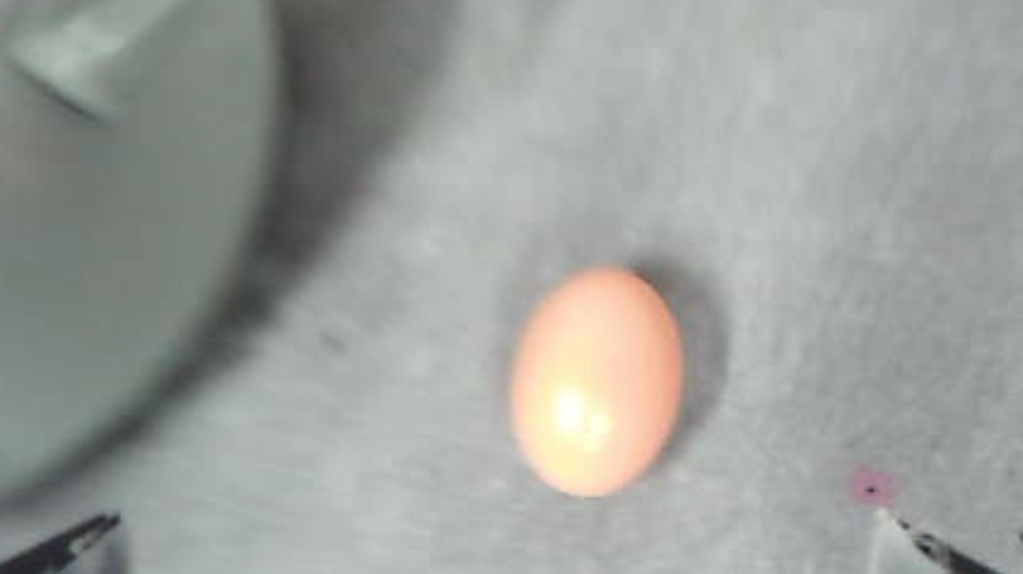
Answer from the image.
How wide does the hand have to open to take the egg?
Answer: 4.3 centimeters.
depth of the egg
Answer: 26.9 centimeters.
